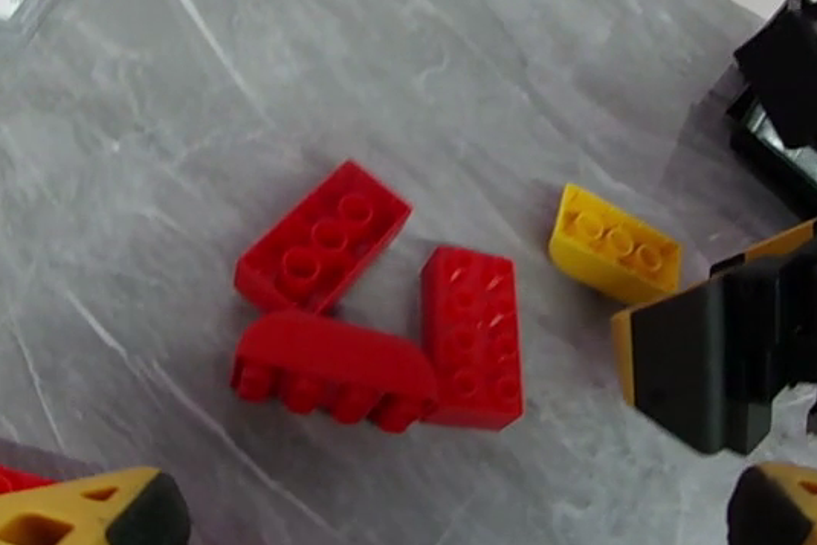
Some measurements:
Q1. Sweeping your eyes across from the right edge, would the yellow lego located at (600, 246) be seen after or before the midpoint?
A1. before

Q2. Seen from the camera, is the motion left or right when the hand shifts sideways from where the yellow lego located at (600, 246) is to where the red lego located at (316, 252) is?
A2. left

